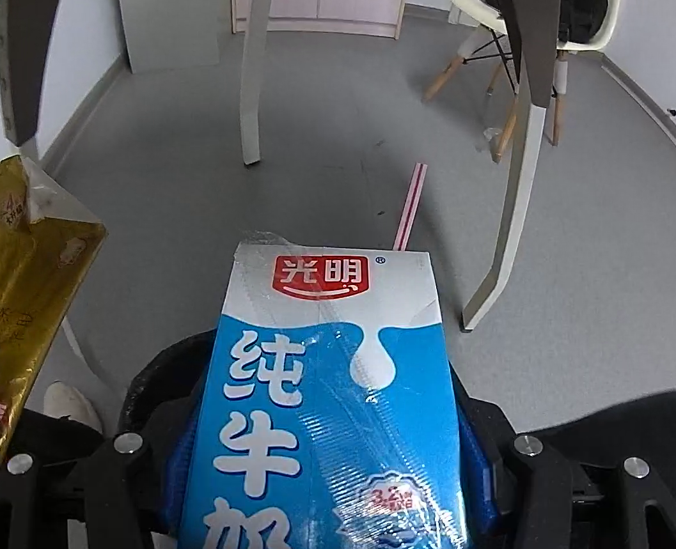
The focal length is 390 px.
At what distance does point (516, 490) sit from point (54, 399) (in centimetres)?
72.1

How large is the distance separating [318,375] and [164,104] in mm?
1349

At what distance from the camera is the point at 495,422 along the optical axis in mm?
84

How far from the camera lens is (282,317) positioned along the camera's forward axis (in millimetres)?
105

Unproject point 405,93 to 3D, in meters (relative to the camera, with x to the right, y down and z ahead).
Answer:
(0.244, -0.646, 1.291)

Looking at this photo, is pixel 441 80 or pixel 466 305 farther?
pixel 441 80

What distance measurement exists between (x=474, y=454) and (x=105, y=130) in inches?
53.49

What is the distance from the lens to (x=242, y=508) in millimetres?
68

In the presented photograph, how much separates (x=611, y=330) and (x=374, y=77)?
1168 mm

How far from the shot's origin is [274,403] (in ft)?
0.28

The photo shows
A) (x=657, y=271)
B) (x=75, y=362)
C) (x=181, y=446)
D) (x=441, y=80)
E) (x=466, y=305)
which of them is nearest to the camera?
(x=181, y=446)

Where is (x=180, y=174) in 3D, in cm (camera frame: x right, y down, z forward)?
(-41.3, -26.3, 95.4)

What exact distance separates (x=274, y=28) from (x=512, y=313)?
63.65 inches

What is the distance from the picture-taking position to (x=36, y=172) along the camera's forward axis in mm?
170

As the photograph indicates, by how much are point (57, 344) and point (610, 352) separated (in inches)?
47.77

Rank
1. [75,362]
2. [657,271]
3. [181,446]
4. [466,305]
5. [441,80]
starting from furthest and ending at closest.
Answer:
[441,80] → [657,271] → [466,305] → [75,362] → [181,446]

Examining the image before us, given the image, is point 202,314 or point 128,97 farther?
point 128,97

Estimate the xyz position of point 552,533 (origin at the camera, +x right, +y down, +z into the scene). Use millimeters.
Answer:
(36, 44, 48)

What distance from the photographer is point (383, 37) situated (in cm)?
161.6

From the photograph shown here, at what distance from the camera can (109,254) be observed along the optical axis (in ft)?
2.59

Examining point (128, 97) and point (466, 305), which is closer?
point (466, 305)

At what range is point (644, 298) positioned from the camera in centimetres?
85.2

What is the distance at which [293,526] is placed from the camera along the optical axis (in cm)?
6.6
